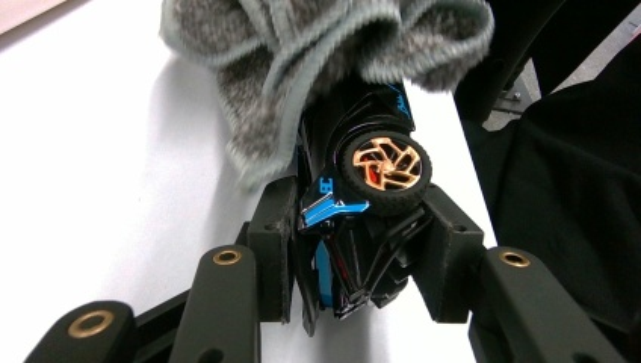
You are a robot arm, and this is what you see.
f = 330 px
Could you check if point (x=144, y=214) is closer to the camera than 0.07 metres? nope
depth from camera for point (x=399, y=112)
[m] 0.090
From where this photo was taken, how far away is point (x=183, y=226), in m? 0.136
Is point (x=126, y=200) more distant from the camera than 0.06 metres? yep
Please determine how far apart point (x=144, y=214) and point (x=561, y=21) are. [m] 1.226
